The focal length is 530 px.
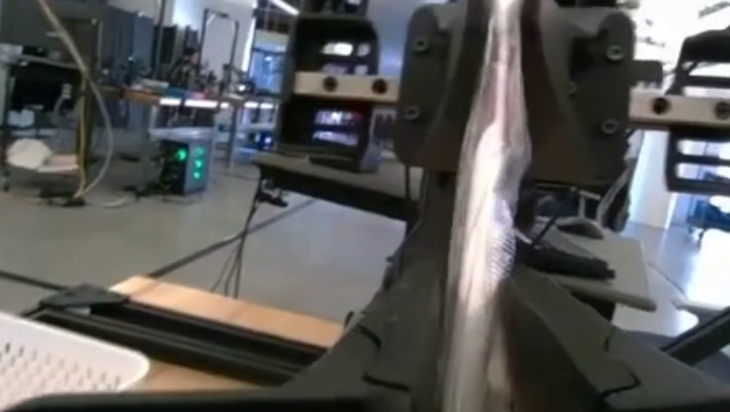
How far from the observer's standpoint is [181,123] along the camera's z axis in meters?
4.98

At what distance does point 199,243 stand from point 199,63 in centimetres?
215.2

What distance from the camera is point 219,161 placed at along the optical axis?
535.3 cm

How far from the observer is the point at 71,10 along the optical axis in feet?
13.32

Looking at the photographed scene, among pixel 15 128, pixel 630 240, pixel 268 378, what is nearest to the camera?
pixel 268 378

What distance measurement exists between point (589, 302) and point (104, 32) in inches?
172.77

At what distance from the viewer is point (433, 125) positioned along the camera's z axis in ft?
0.52

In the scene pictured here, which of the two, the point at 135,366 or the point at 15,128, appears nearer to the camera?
the point at 135,366

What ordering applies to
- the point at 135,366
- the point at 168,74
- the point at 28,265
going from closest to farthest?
the point at 135,366 → the point at 28,265 → the point at 168,74

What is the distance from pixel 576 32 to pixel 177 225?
3.98 m

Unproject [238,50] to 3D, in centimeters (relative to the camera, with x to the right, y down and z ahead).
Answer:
(-119.3, -149.3, 515.5)

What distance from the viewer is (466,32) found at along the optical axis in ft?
0.40

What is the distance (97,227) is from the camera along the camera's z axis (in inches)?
141.37

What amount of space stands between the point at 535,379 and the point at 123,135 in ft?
16.13

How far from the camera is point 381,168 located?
1093 mm

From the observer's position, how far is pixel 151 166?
4.62 m

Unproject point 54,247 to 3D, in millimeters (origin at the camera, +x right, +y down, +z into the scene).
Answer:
(-1719, 225, 3141)

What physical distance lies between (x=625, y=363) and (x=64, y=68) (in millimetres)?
4742

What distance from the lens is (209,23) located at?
5169 millimetres

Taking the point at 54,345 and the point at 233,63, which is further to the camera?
the point at 233,63

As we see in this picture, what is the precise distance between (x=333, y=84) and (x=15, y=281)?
116.83 inches

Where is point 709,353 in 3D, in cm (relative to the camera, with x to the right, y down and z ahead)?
(29.8, 12.8, 43.4)

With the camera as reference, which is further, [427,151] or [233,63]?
[233,63]
